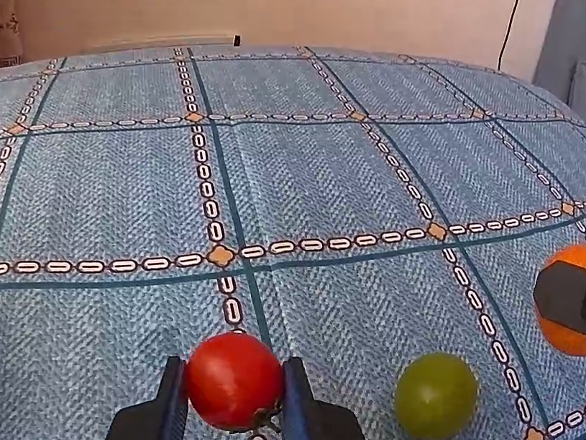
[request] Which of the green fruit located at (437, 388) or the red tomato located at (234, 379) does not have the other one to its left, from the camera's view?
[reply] The red tomato
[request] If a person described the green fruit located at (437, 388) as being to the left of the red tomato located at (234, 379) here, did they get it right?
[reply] No
